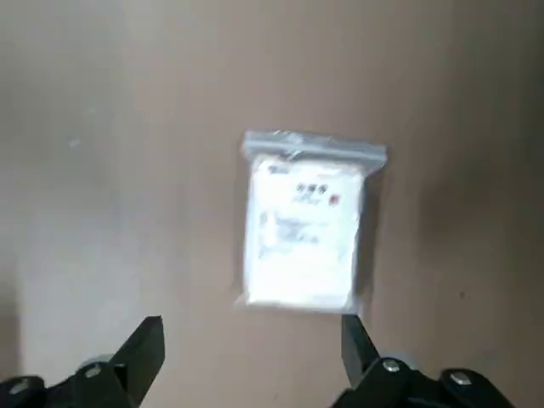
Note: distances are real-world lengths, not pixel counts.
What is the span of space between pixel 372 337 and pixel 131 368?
0.593 feet

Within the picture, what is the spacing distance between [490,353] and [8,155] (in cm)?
38.4

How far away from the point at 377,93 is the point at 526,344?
204 mm

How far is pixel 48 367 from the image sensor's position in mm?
261

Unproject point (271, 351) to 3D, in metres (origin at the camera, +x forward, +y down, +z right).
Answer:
(0.245, 0.109, -0.001)

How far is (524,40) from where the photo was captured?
0.212 meters

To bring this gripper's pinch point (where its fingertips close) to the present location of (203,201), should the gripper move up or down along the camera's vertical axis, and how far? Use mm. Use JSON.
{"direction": "up", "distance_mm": 58}

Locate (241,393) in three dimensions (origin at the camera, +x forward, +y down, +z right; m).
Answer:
(0.250, 0.143, -0.024)

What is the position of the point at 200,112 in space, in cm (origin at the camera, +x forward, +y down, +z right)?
(23.3, -6.6, -5.2)

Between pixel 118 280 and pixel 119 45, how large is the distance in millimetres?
173

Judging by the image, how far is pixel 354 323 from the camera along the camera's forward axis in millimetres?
129

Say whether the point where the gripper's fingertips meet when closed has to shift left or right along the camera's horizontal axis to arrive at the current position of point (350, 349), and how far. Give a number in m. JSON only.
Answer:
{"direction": "right", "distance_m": 0.037}

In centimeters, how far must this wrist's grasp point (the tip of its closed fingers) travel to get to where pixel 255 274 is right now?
6.9

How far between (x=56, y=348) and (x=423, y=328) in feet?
0.925

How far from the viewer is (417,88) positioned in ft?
0.721

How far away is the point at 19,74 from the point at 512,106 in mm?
348

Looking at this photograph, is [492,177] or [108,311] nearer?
[492,177]

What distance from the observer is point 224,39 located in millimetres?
227

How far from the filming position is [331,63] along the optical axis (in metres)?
0.223

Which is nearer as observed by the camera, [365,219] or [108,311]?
[365,219]

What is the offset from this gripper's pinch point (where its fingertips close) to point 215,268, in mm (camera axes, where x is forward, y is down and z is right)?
(87, -8, -34)

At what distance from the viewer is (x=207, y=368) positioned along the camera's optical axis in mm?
250

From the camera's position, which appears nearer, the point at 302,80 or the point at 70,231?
the point at 302,80

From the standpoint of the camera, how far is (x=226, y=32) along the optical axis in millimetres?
227

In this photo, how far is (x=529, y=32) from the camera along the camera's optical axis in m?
0.211
